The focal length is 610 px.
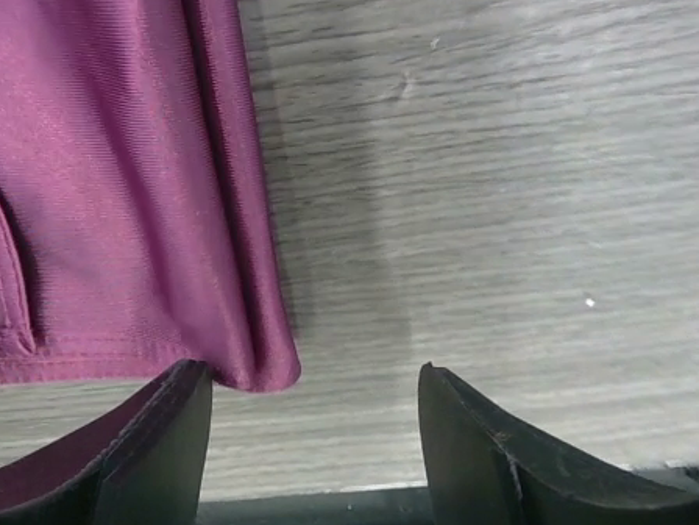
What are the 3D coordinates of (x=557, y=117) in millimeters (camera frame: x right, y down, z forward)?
(47, -32, 141)

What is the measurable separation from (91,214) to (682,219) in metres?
0.142

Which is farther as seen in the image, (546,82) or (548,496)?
(546,82)

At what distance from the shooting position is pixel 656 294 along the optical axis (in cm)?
15.8

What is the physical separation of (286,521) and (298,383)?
0.059m

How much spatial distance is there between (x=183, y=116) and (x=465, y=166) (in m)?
0.065

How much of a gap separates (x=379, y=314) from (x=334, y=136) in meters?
0.047

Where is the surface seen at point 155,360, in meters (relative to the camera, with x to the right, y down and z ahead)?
(-0.052, 0.026, 0.161)

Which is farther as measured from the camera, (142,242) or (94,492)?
(142,242)

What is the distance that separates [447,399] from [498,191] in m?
0.054

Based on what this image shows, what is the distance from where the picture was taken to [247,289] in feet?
0.493

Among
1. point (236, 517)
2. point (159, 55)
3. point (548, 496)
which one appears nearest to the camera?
point (548, 496)

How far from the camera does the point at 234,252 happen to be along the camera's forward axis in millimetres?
148

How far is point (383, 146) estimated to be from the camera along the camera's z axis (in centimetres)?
14.4

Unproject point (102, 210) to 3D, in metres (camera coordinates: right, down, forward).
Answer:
(-0.059, -0.012, 0.145)

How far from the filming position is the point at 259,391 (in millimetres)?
159

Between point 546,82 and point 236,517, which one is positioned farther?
point 236,517

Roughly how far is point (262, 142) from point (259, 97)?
1.0cm

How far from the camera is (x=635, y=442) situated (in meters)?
0.177

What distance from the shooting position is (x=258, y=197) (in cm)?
14.2

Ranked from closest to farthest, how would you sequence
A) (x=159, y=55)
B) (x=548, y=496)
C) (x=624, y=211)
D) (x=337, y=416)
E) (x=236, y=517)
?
(x=548, y=496) < (x=159, y=55) < (x=624, y=211) < (x=337, y=416) < (x=236, y=517)

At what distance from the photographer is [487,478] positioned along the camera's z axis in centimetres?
8.8

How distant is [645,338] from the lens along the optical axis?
163 mm
